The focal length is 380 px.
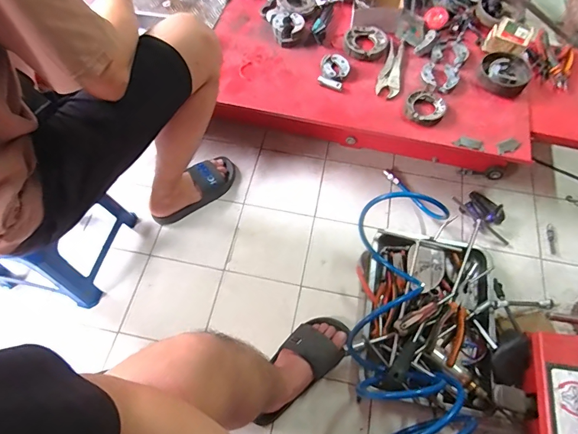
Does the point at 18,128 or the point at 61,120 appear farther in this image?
the point at 61,120

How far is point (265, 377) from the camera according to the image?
1.878 feet

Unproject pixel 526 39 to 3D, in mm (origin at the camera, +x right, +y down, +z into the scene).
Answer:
(661, -494, 1059)

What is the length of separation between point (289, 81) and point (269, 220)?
39.1 centimetres

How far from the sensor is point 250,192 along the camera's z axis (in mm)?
1100

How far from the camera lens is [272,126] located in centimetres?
117.3

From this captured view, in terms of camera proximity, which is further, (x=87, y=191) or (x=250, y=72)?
(x=250, y=72)

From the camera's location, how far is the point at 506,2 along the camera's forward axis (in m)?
1.191

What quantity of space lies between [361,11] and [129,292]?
1.022 m

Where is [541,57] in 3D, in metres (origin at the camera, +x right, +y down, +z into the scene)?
(0.730, -0.460, 1.098)

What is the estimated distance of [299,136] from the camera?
1172mm

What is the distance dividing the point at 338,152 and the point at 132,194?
2.074 ft

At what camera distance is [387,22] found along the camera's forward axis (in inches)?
44.39

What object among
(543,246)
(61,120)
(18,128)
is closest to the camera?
(18,128)

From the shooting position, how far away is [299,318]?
3.012 ft

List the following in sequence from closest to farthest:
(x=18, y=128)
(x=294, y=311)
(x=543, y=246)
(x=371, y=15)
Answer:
1. (x=18, y=128)
2. (x=294, y=311)
3. (x=543, y=246)
4. (x=371, y=15)

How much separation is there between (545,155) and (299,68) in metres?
0.800

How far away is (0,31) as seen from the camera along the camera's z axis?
0.451 m

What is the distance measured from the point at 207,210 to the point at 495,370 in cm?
81.5

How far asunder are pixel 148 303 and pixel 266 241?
333mm

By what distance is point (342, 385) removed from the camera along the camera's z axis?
849 mm

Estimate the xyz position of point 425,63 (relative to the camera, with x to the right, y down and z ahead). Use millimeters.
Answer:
(385, -434, 1076)

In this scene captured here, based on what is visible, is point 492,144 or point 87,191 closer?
point 87,191
